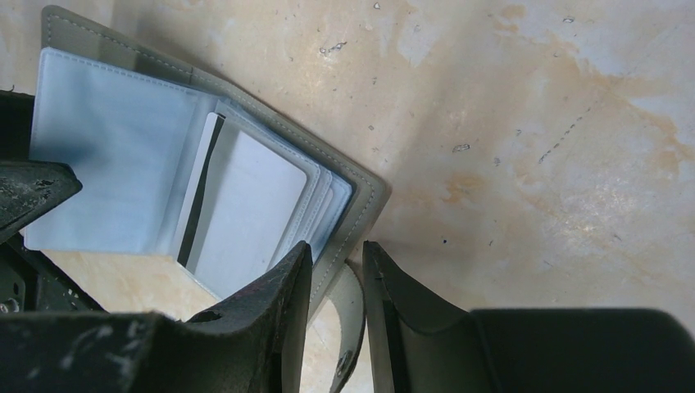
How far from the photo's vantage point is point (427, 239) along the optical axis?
141 millimetres

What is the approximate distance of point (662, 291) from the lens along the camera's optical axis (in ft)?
0.374

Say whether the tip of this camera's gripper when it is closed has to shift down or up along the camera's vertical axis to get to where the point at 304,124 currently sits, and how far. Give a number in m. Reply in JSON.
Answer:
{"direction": "up", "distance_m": 0.052}

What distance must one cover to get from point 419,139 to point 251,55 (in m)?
0.082

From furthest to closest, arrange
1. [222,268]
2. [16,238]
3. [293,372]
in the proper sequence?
[16,238] > [222,268] > [293,372]

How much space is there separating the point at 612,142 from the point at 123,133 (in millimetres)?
181

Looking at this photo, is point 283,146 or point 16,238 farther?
point 16,238

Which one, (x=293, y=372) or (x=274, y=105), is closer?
(x=293, y=372)

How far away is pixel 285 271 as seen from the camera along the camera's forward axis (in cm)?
10.7

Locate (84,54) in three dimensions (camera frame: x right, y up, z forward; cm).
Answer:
(-11.3, 6.2, 15.0)

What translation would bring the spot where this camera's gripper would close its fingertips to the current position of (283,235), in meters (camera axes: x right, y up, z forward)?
(-0.024, 0.005, 0.006)

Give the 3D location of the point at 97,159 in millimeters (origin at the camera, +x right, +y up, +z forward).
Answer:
(-105, 17, 147)

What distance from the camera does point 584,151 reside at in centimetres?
11.3

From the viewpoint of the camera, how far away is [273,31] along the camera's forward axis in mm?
145

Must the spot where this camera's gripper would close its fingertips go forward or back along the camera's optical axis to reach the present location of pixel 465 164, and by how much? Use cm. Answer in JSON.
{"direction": "back", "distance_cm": 2.1}

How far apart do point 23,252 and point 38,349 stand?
33.3 cm

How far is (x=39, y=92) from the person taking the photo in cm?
13.0

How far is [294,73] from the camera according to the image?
0.146 m

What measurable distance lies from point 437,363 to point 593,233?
0.098 m

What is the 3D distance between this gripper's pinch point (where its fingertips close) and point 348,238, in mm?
7

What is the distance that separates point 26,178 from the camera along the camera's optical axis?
12.6 cm

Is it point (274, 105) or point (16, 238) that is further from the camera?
point (16, 238)

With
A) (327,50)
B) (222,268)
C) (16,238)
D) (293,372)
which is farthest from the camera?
(16,238)

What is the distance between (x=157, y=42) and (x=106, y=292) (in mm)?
178

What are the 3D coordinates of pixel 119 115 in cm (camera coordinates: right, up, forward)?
(-9.3, 3.4, 14.3)

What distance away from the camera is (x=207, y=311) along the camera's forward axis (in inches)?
3.09

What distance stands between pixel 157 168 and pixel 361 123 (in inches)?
3.76
